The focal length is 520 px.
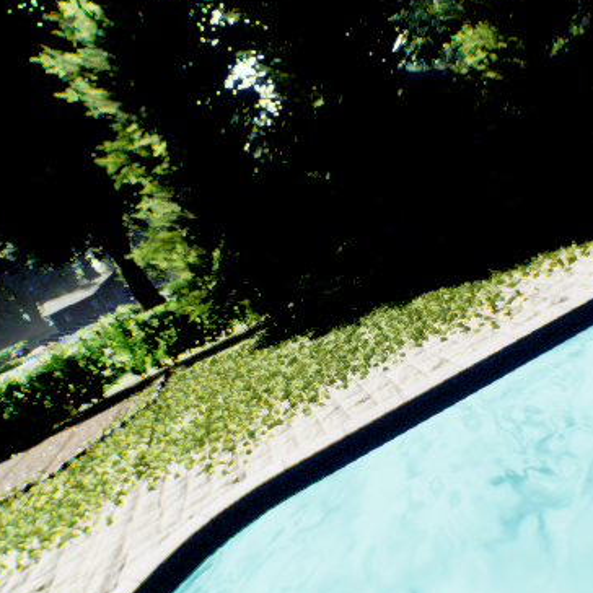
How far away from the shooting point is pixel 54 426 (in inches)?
648

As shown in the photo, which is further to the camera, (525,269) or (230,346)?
(230,346)

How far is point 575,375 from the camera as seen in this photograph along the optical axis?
6566mm

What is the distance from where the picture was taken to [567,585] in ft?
18.6

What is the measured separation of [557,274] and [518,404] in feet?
8.79

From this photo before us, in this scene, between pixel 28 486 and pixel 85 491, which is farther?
pixel 28 486

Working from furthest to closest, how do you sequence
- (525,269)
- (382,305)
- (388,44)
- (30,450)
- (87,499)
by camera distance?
1. (30,450)
2. (388,44)
3. (382,305)
4. (525,269)
5. (87,499)

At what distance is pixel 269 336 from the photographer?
13.8 meters

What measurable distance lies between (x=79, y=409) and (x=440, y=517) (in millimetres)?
13084

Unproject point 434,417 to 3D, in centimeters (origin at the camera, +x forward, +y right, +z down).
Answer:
(633, 176, 156)

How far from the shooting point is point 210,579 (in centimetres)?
575

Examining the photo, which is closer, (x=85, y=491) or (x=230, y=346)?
(x=85, y=491)

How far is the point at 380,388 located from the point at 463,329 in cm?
162

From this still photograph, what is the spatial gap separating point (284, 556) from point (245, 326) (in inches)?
463

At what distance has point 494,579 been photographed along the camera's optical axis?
6.38 meters

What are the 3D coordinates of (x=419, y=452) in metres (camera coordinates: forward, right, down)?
(6.34, 1.58, 2.01)

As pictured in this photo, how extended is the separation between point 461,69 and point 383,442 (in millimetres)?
13645

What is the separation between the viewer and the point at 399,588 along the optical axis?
255 inches

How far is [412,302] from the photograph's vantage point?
10330mm

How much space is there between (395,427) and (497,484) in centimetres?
177

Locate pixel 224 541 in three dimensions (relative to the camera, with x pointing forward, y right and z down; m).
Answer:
(5.88, -0.81, 2.84)

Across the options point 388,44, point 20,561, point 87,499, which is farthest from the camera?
point 388,44

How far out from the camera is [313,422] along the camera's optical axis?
706 centimetres
